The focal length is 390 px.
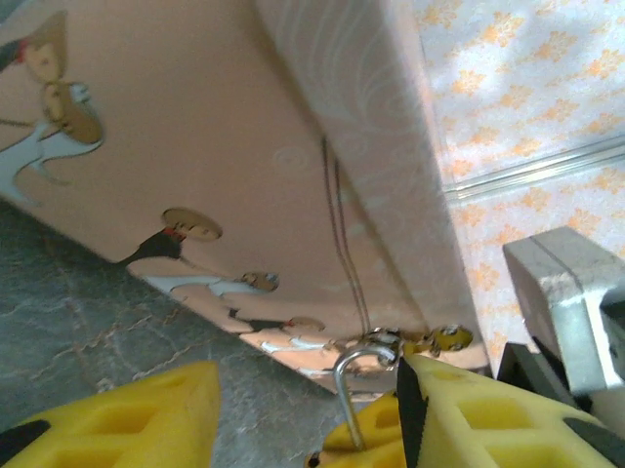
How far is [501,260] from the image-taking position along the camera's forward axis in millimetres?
762

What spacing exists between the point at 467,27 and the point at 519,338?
52.7cm

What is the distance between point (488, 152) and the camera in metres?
0.76

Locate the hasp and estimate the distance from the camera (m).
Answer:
(385,341), 0.123 m

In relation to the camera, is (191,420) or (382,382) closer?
(191,420)

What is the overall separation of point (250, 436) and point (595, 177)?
0.82 meters

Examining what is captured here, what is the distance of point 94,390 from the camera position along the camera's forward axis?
117mm

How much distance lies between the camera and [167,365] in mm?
141

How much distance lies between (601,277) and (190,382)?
107 millimetres

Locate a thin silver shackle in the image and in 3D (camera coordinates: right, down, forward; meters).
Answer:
(341, 381), at (0.011, 0.050, 0.130)

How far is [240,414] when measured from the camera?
166 millimetres

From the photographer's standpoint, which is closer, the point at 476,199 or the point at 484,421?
the point at 484,421

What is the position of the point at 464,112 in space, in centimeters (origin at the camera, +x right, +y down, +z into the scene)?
(27.3, -21.4, 66.6)

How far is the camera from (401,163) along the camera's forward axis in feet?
0.21

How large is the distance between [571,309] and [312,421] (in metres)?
0.15

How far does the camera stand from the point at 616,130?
693mm

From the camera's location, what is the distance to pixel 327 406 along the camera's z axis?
0.23 meters

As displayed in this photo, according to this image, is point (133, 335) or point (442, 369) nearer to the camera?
point (442, 369)

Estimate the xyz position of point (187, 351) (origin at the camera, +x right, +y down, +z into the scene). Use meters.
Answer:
(-0.047, 0.046, 0.150)
